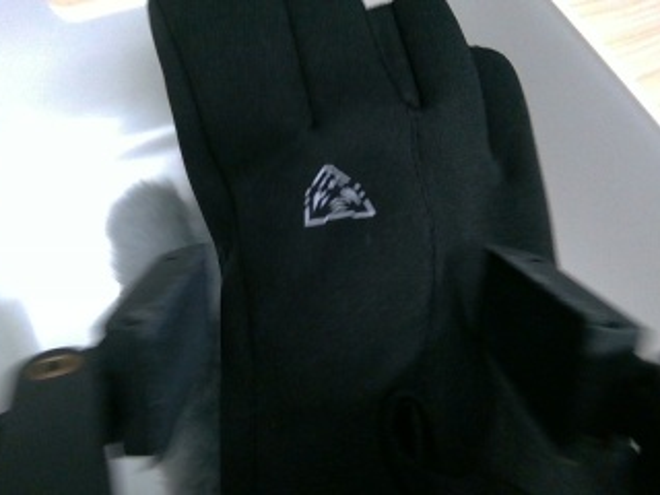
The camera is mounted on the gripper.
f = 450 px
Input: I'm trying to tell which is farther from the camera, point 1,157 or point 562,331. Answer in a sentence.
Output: Ranking point 1,157 and point 562,331 by depth, the farther comes out as point 1,157.
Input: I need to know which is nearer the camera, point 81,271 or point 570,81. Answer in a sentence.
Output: Depth-wise, of point 81,271 and point 570,81, the nearer is point 81,271.
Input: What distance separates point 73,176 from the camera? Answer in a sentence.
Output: Point 73,176 is at a depth of 18.3 centimetres.
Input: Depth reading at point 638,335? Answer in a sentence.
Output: By my estimate, point 638,335 is 7.2 centimetres from the camera.
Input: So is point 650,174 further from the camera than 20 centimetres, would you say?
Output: yes
